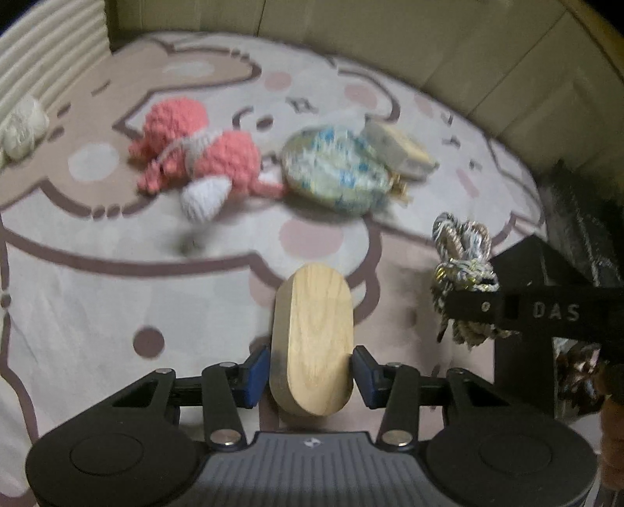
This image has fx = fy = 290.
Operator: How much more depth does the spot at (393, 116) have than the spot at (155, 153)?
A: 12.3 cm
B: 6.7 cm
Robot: A: 12.3 cm
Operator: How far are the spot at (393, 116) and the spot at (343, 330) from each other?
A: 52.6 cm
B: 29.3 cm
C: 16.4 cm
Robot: B: 29.3 cm
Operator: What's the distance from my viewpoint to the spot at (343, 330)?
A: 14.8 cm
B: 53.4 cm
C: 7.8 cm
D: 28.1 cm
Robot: A: 14.8 cm
